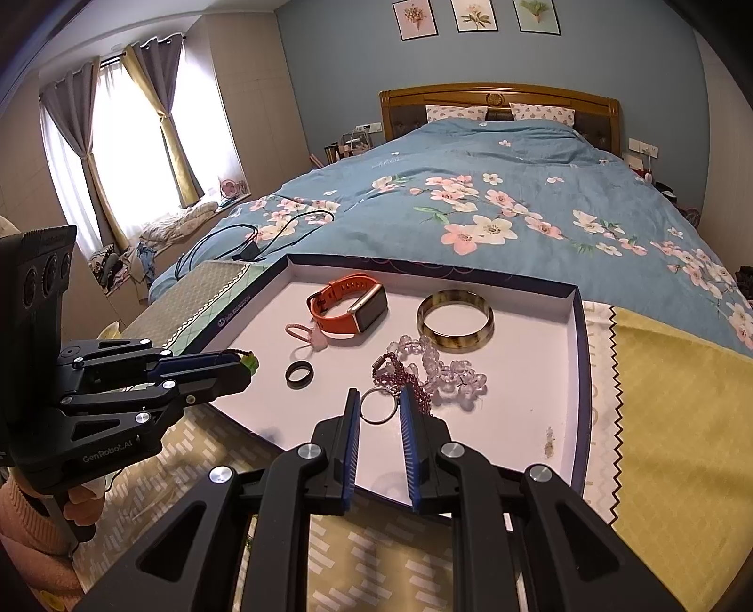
Prompt: Of the blue floral quilt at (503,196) and the orange watch, which sits deeper in the scene?
Response: the blue floral quilt

